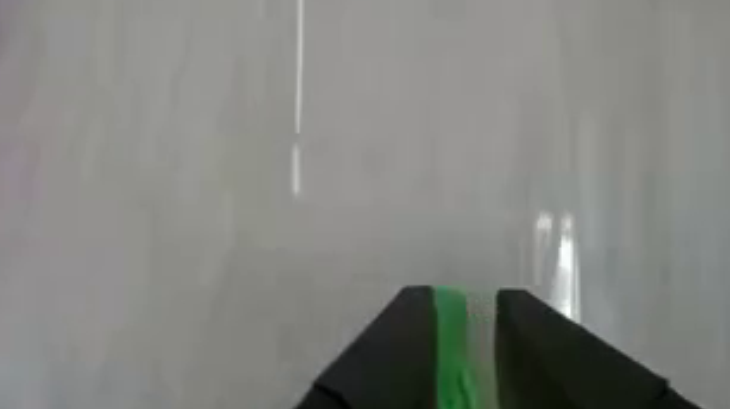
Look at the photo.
**Question:** At what distance from the camera does the point at (419, 277) appear (centimeters)? Reply in plain English.
**Answer:** Close to 16.6 cm.

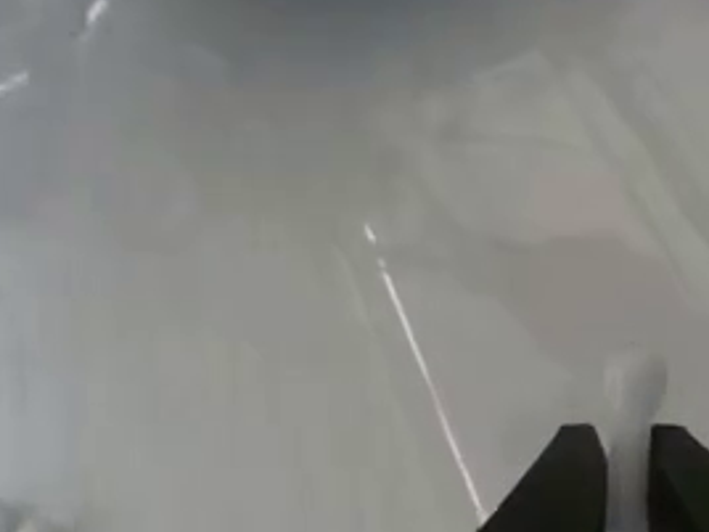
**Question:** At what distance from the camera does the point at (316, 88) appear (centimeters)? Reply in plain English.
**Answer:** Close to 24.1 cm.

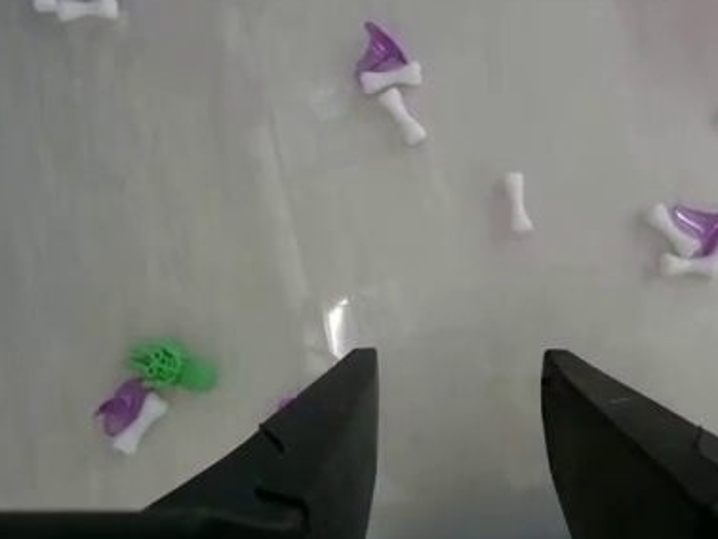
**Question:** At what distance from the camera does the point at (214, 19) appear (centimeters)? Reply in plain English.
**Answer:** Close to 27.1 cm.

